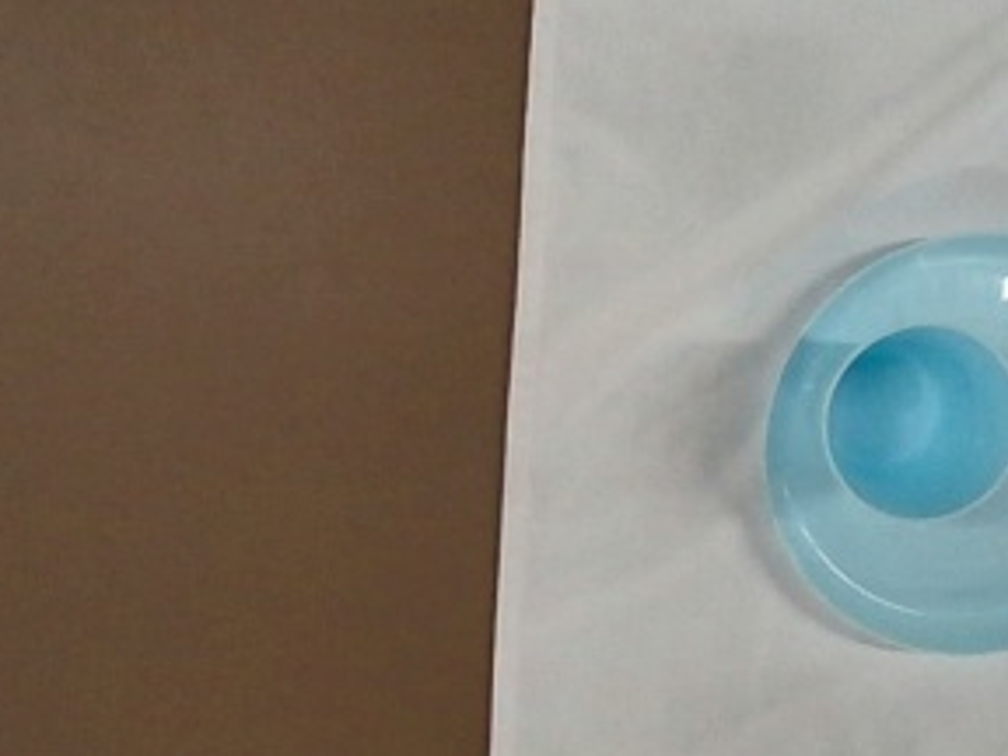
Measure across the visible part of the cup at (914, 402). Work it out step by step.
Actual size ≈ 8.4 cm
Edges: (882, 338), (966, 507)
Apparent size = √((966 − 882)² + (507 − 338)²) = 189 px
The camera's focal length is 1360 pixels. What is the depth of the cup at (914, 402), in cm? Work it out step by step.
Depth = focal length × actual size ÷ apparent size = 1360 × 8.4 ÷ 189 = 60.4 cm
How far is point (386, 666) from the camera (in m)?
0.628
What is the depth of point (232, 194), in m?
0.589
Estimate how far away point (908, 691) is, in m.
0.625
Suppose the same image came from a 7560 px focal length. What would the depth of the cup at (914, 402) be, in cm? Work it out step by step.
Depth = focal length × actual size ÷ apparent size = 7560 × 8.4 ÷ 189 = 336.0 cm
